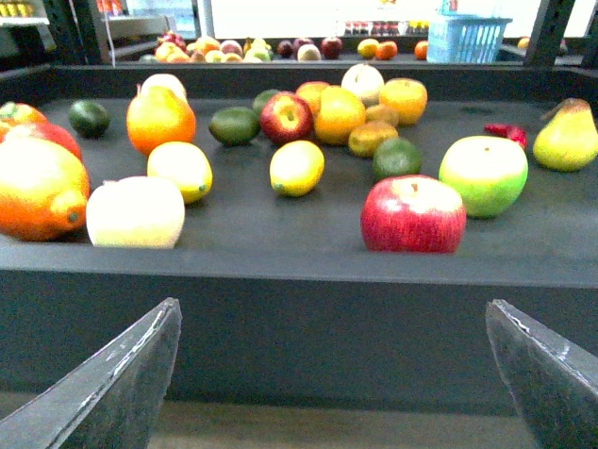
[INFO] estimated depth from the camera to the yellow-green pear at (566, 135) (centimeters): 48.1
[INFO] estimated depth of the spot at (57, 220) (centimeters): 31.5
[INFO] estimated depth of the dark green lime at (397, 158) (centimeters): 45.4
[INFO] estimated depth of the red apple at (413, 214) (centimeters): 27.5
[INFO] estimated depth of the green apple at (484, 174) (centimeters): 35.9
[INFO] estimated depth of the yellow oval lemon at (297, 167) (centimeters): 42.8
